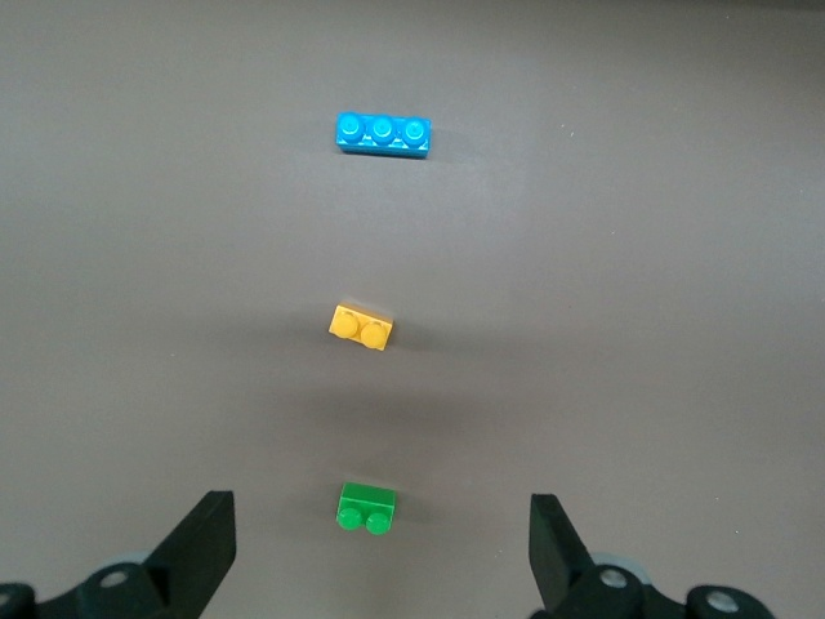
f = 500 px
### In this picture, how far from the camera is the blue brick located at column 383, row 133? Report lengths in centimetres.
49.6

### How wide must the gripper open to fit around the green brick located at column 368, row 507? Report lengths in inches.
1.8

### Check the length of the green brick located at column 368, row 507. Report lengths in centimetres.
6.5

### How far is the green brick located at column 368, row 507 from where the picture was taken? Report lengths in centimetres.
56.8

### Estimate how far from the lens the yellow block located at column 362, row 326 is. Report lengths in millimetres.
533

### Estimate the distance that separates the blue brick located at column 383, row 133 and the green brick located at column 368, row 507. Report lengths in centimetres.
40.7

